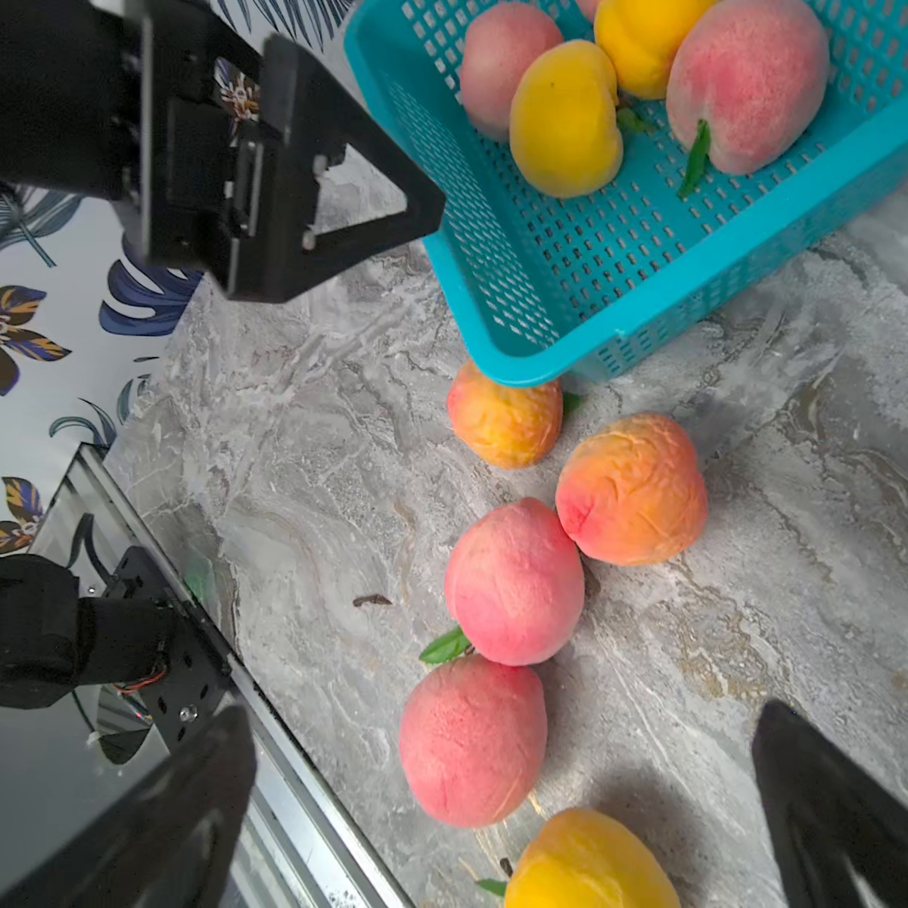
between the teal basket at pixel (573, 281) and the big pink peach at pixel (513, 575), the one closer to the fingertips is the big pink peach.
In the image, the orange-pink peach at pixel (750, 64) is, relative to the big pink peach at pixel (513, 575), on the right.
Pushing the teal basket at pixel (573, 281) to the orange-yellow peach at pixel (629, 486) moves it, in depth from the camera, closer
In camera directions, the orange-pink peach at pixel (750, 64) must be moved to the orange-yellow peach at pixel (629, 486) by 0.065 m left, 0.192 m down and 0.019 m back.
